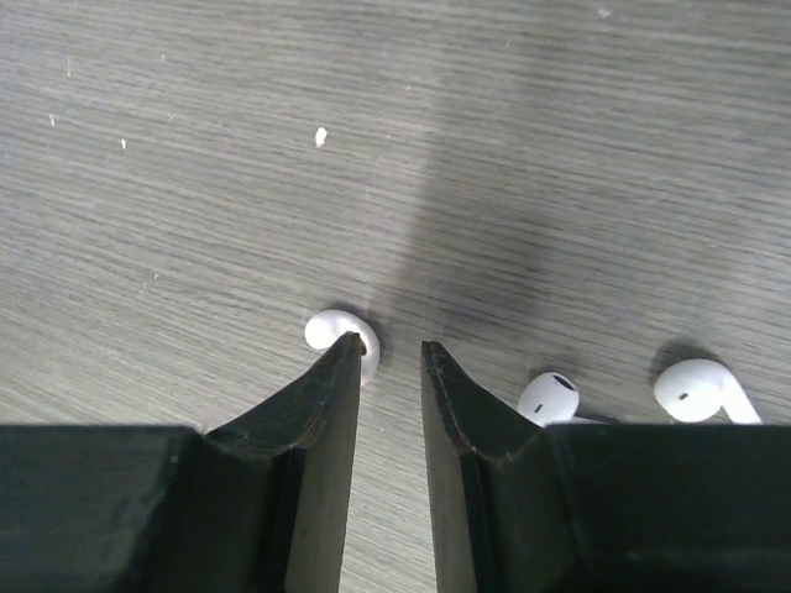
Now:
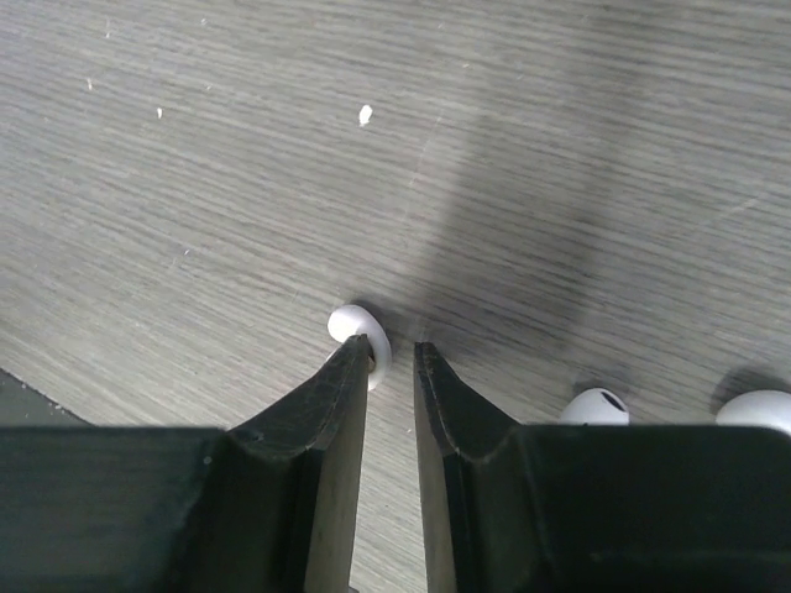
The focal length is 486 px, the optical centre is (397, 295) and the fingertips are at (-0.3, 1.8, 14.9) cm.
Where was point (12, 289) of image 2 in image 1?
out of view
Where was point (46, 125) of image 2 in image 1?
[7, 161]
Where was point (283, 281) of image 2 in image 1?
[252, 296]
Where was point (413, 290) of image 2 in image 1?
[376, 296]
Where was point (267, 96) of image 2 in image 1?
[228, 124]
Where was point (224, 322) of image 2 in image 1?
[196, 342]
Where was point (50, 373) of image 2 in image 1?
[18, 410]
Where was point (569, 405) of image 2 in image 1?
[525, 391]
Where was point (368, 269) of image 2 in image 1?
[333, 280]
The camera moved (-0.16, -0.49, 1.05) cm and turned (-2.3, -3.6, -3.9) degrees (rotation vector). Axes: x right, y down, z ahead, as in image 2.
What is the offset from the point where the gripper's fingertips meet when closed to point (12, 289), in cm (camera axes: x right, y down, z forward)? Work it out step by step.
Match in image 1: out of view, so can't triangulate
Estimated depth ~ 24.2 cm
Right of the camera ~ -19.4 cm
Down from the camera ~ -0.3 cm
Offset = (right, down, depth) - fingertips = (-19.4, -0.3, 24.2) - (-0.3, 1.8, 14.9) = (-19.1, -2.1, 9.3) cm
Between the fingers? no
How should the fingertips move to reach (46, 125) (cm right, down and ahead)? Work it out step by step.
Match in image 1: (7, 161)
Lens distortion: small
With the camera's turn undone = (7, 161) rotated by (2.3, 3.6, 3.9) degrees = (60, 122)
Parallax in x = 60 - 46 = 14 px
Pixels from centre = 60 - 397 = -337 px
Depth = (focal length * move right - pixels from centre * move ahead) / parallax = (486 * (-0.16) - (-337) * 1.05) / 14 = (-77.76 - (-353.85)) / 14 = 276.09 / 14 = 19.7 cm
Right of the camera ~ -14.5 cm
Down from the camera ~ -7.0 cm
Offset = (right, down, depth) - fingertips = (-14.5, -7.0, 19.7) - (-0.3, 1.8, 14.9) = (-14.2, -8.8, 4.8) cm
Between the fingers? no
